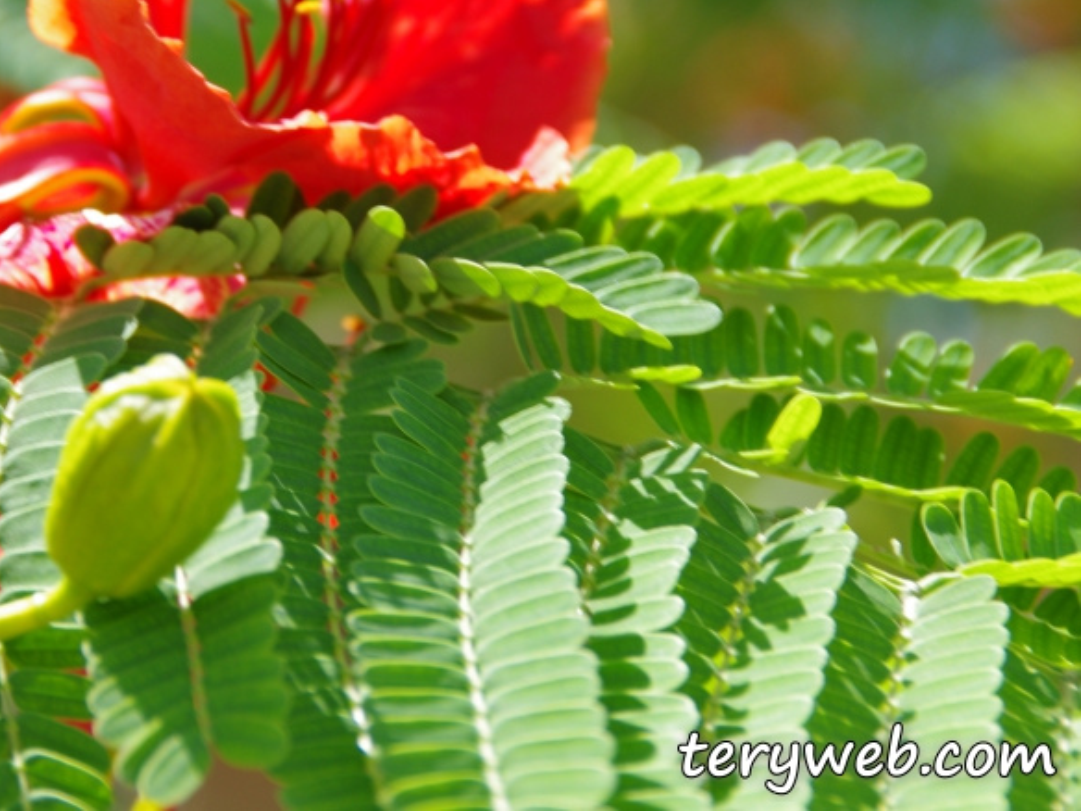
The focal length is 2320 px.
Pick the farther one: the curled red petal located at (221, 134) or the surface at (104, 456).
curled red petal located at (221, 134)
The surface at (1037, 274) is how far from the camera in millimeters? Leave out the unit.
242
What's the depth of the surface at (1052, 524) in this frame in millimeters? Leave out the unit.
226
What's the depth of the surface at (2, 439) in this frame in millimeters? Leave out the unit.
224
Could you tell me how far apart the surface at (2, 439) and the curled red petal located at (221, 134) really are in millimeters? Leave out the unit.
40
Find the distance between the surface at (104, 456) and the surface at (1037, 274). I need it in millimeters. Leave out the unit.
104
